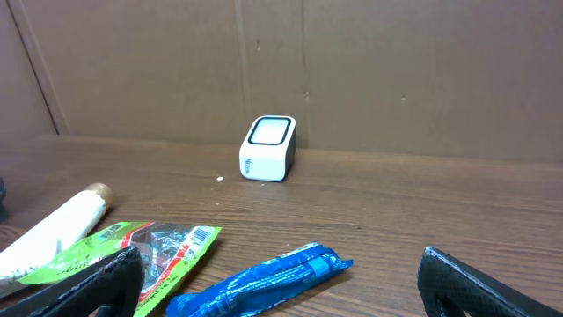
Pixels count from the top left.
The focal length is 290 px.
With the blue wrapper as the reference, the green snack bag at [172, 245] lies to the left in the picture.
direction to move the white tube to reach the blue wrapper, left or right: right
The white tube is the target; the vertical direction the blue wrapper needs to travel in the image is up.
